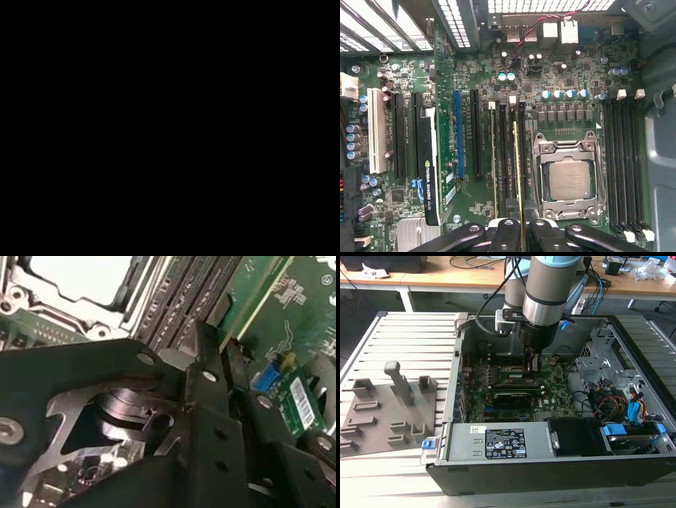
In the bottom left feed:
Please report the distance between the lens and the spot at pixel x=16, y=385. Give it in mm. Roughly is fine.

86 millimetres

Which is nearer in depth, the spot at pixel x=292, y=278 or the spot at pixel x=83, y=484?

the spot at pixel x=292, y=278

What's nearer the camera in this picture, the spot at pixel x=237, y=350 or the spot at pixel x=16, y=374?

the spot at pixel x=16, y=374

In this picture, how far from the camera is the spot at pixel x=176, y=401? Give it in mm. Roughly is fine.

122 millimetres

